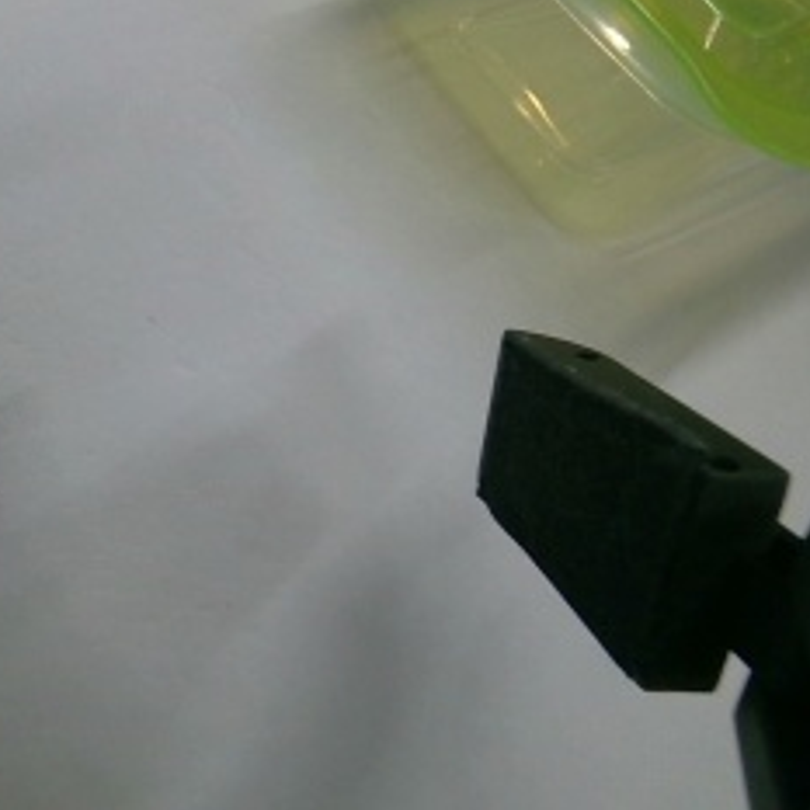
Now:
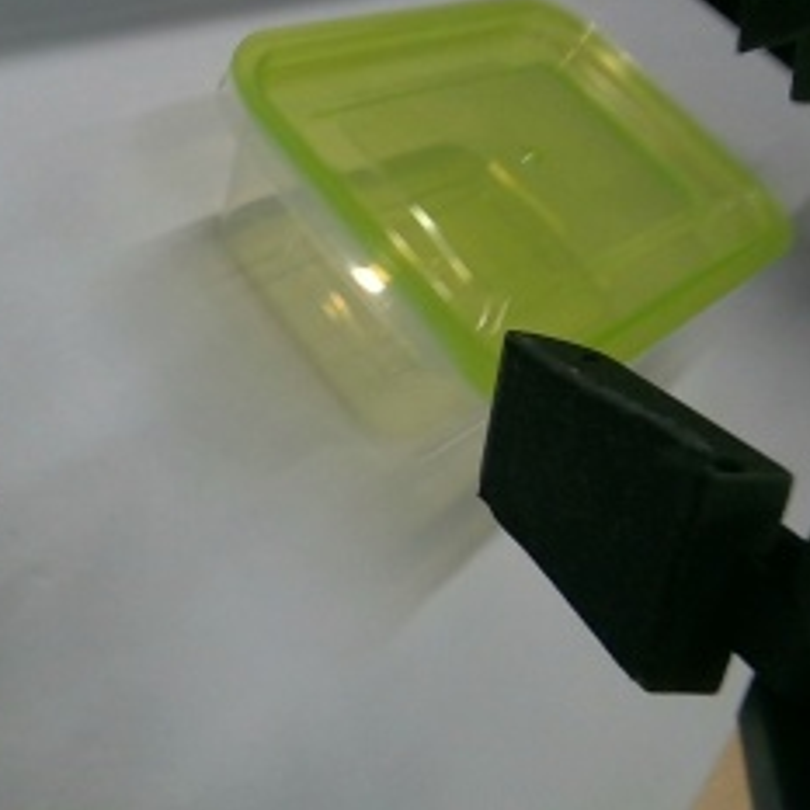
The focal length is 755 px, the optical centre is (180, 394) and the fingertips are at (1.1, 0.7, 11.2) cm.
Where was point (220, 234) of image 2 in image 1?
[380, 9]
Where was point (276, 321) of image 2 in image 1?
[449, 105]
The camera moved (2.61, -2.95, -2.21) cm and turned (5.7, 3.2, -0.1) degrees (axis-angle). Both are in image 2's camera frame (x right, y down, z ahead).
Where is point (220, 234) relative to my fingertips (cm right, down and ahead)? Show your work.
Same point in image 1: (380, 9)
Lens distortion: small
Corrected for the turn = (380, 9) rotated by (-5.7, -3.2, 0.1) degrees = (328, 104)
Shift in y = 104 − 234 = -130 px
Pixels from centre = 104 − 394 = -290 px
Depth = (focal length × move down − pixels from centre × move ahead) ÷ shift = (755 × (-2.95) − (-290) × (-2.21)) ÷ (-130) = (-2227.25 − 640.9) ÷ (-130) = -2868.15 ÷ (-130) = 22.1 cm
Right of the camera = (x − centre x) × depth ÷ focal length = (220 − 180) × 22.1 ÷ 755 = 1.2 cm
Down from the camera = (y − centre y) × depth ÷ focal length = (234 − 394) × 22.1 ÷ 755 = -4.7 cm
From the fingertips = (right, down, depth) − fingertips = (1.2, -4.7, 22.1) − (1.1, 0.7, 11.2) = (0.1, -5.4, 10.9) cm
If I closed now, would that point be between the fingertips? no
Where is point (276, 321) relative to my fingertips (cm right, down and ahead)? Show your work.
Same point in image 1: (449, 105)
Lens distortion: small
Corrected for the turn = (449, 105) rotated by (-5.7, -3.2, 0.1) degrees = (395, 193)
Shift in y = 193 − 321 = -128 px
Pixels from centre = 193 − 394 = -201 px
Depth = (focal length × move down − pixels from centre × move ahead) ÷ shift = (755 × (-2.95) − (-201) × (-2.21)) ÷ (-128) = (-2227.25 − 444.21) ÷ (-128) = -2671.46 ÷ (-128) = 20.9 cm
Right of the camera = (x − centre x) × depth ÷ focal length = (276 − 180) × 20.9 ÷ 755 = 2.7 cm
Down from the camera = (y − centre y) × depth ÷ focal length = (321 − 394) × 20.9 ÷ 755 = -2.0 cm
From the fingertips = (right, down, depth) − fingertips = (2.7, -2.0, 20.9) − (1.1, 0.7, 11.2) = (1.6, -2.7, 9.7) cm
If I closed now, would that point be between the fingertips? no
